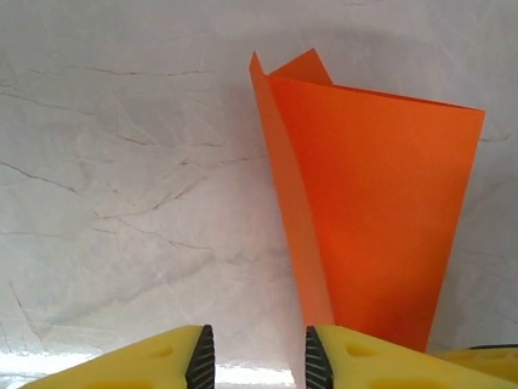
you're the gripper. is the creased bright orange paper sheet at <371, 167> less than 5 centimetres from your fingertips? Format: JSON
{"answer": false}
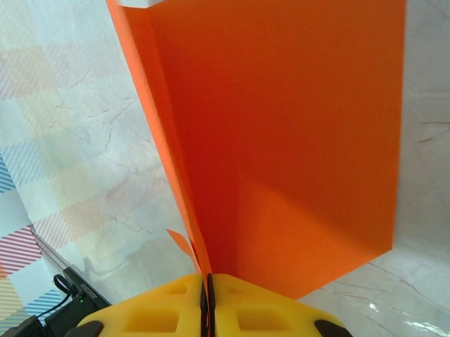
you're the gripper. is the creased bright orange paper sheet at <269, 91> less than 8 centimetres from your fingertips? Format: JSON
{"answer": true}
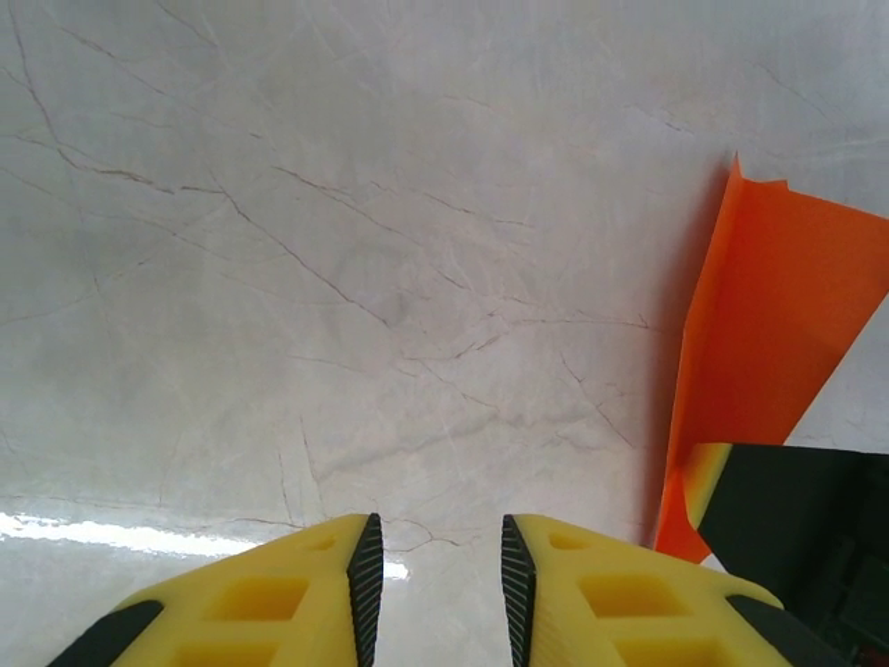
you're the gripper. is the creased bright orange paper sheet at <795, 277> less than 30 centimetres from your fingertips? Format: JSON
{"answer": true}
